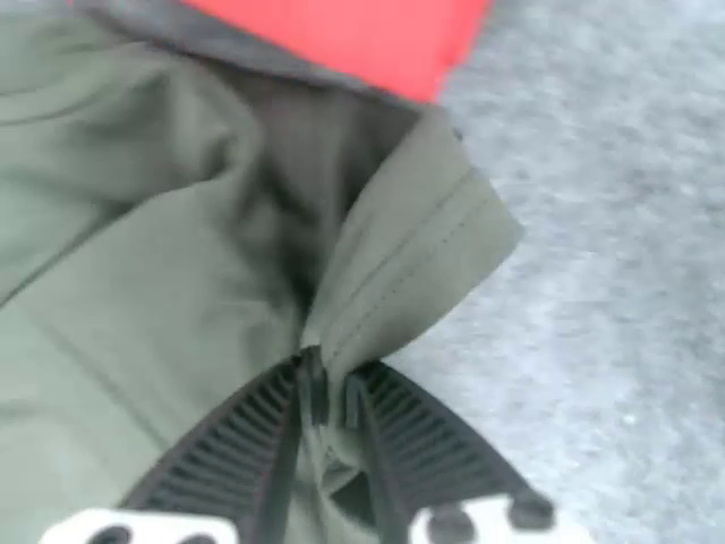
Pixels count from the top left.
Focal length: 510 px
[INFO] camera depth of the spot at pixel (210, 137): 5.7 inches.
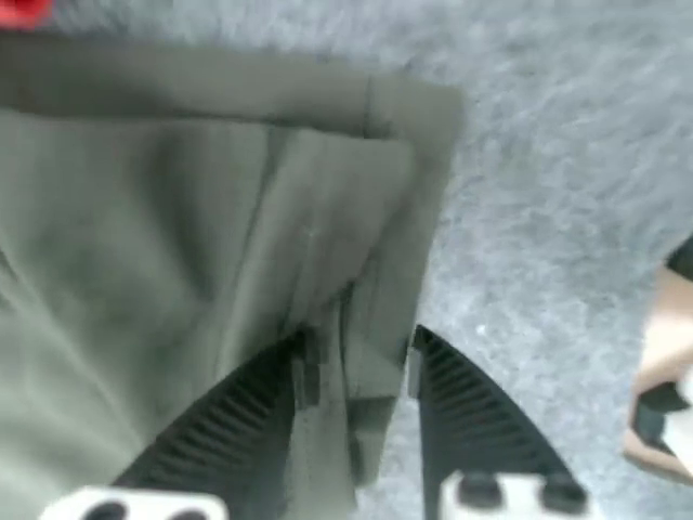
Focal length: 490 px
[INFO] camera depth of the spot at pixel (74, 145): 3.8 inches.
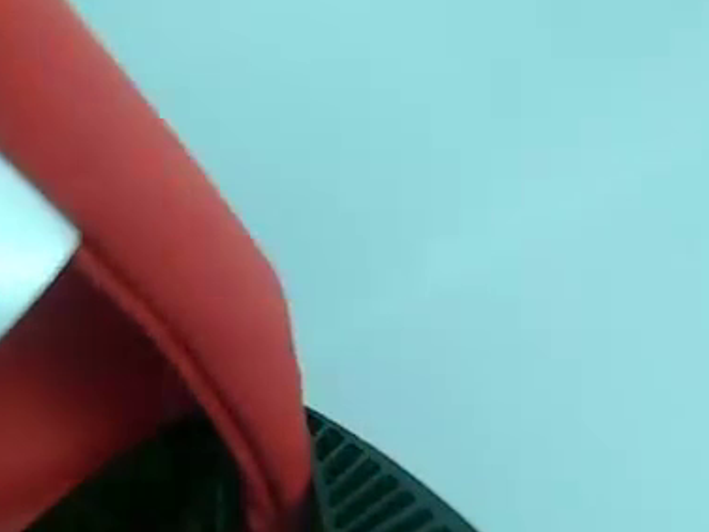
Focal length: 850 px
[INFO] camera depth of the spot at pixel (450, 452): 24.5 inches.
